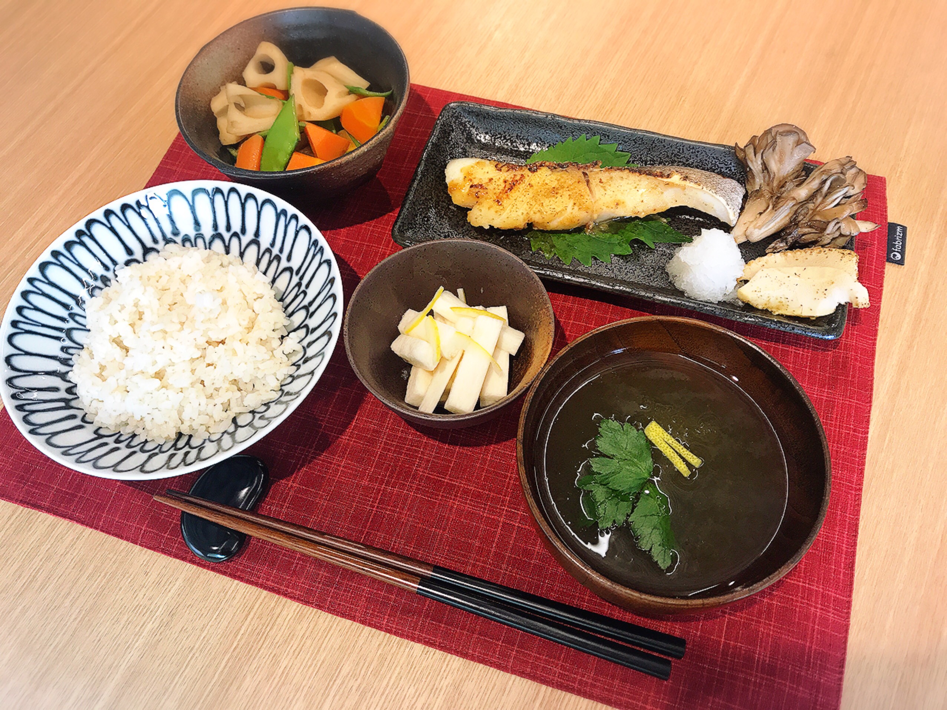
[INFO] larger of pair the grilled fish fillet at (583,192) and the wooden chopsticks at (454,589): The wooden chopsticks
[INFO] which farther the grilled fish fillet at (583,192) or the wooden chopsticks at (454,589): The grilled fish fillet
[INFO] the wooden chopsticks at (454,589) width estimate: 1.2 centimeters
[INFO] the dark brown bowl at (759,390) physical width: 12.4 centimeters
